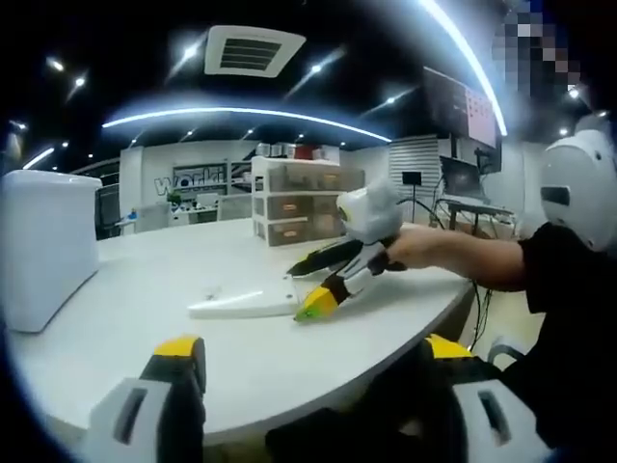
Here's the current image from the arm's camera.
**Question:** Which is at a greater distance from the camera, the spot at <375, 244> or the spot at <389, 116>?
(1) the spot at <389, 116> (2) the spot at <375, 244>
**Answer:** 1

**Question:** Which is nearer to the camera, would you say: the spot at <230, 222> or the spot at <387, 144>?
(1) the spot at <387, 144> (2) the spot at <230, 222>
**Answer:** 2

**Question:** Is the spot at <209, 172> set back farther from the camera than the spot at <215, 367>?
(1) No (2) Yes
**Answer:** 2

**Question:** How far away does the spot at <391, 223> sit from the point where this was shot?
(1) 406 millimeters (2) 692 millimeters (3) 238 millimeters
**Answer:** 3

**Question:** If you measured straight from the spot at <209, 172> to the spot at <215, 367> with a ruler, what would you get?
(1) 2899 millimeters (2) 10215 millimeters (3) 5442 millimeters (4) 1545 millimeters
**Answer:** 3

